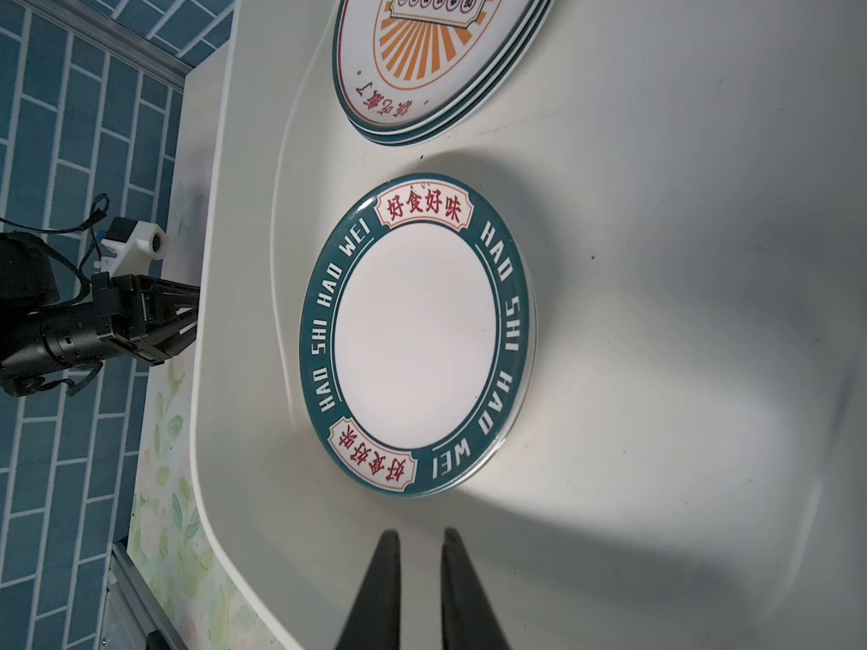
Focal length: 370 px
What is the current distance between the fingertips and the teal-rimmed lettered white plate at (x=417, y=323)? The straight-line distance between the gripper tips and the teal-rimmed lettered white plate at (x=417, y=323) is 150 millimetres.
